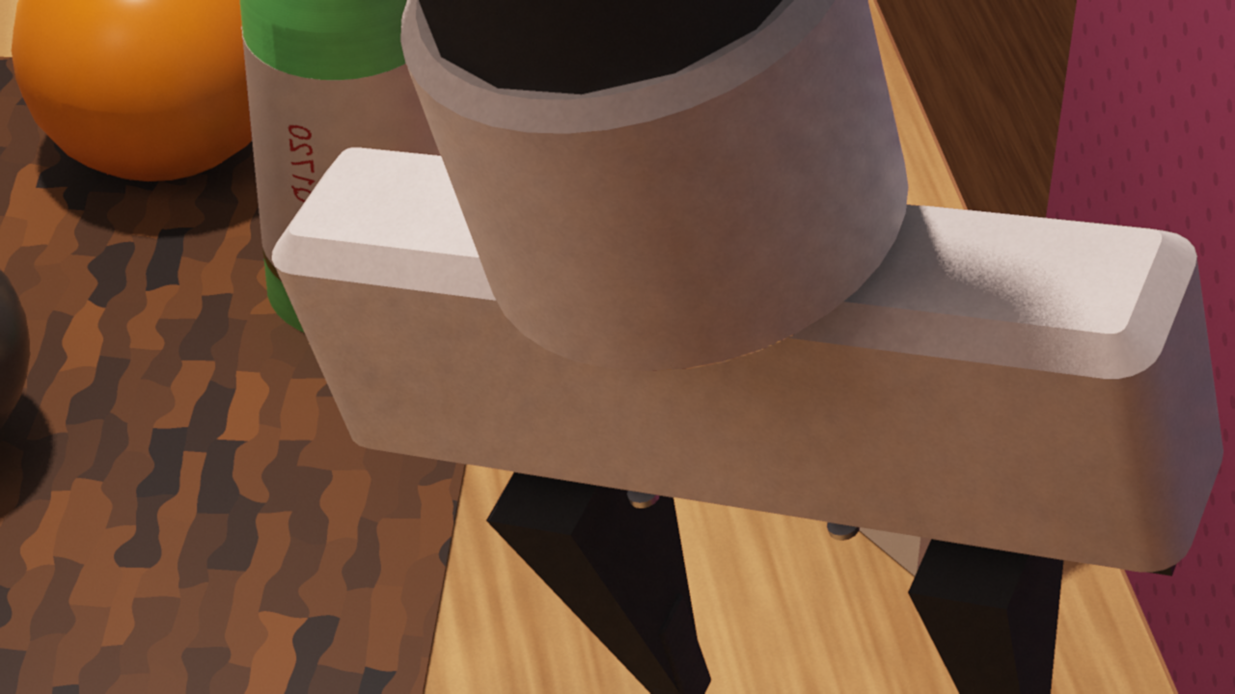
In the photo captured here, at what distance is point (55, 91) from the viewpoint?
796mm

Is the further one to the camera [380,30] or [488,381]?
[380,30]

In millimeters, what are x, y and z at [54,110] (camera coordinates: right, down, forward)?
(-165, -69, 801)

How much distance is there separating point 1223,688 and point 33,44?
568 millimetres

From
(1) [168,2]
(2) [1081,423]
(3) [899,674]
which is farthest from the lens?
(1) [168,2]

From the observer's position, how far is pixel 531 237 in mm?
364

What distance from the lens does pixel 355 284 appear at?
16.36 inches

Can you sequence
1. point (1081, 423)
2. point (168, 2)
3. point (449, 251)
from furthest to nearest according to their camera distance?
point (168, 2)
point (449, 251)
point (1081, 423)

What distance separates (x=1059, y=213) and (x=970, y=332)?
0.91m

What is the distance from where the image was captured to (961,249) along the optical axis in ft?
1.25

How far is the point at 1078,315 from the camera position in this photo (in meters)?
0.37

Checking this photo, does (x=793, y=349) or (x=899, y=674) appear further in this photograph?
(x=899, y=674)

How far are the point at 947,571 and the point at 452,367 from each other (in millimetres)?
81

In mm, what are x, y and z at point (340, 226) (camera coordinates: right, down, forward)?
(-42, -19, 419)

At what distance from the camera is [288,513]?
728 mm

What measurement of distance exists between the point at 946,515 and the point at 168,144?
44.9 cm

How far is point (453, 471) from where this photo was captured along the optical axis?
2.432 feet

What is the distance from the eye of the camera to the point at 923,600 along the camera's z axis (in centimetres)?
41.1

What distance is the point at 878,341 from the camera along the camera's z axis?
377 mm

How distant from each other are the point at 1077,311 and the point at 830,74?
0.155ft

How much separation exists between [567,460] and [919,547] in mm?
296

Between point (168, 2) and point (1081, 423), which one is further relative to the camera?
point (168, 2)

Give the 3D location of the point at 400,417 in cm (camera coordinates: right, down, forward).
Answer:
(-3.4, 1.1, 43.6)
